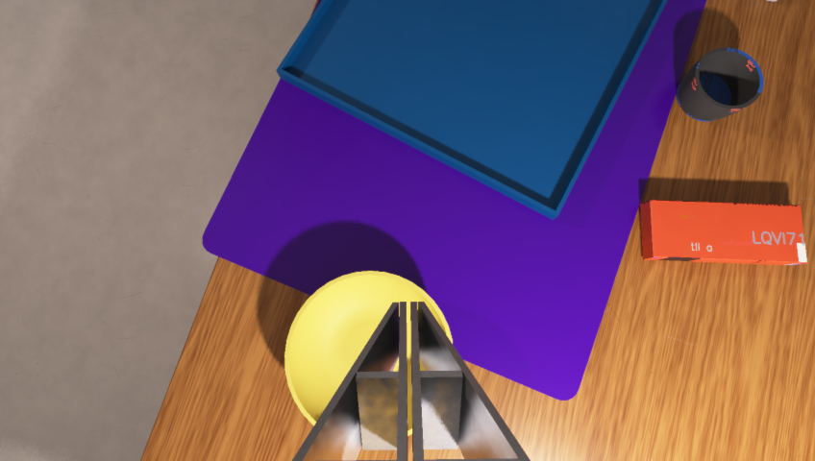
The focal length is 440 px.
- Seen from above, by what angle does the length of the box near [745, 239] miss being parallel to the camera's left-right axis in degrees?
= 2
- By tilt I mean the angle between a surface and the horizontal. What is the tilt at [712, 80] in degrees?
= 1
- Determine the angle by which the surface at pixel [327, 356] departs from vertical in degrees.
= 60
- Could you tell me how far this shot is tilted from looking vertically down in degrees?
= 10
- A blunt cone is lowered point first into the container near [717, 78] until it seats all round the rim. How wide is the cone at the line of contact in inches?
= 1.9
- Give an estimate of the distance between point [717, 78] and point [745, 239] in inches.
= 5.8
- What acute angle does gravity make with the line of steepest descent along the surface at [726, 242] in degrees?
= 90
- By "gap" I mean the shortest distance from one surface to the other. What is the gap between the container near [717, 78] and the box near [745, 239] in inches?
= 2.9
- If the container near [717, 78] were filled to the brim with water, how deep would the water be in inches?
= 1.1
